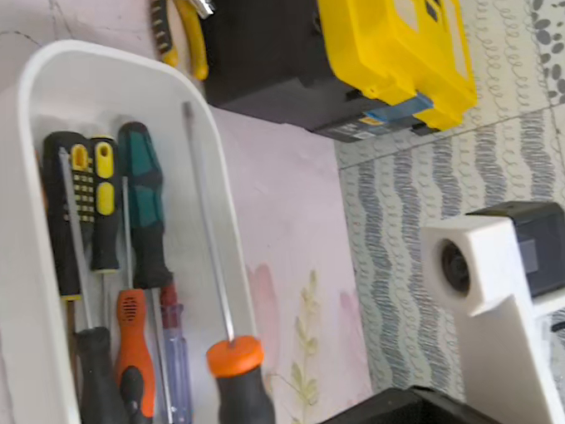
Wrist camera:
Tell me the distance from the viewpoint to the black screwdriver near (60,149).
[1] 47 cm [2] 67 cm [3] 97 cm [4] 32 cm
4
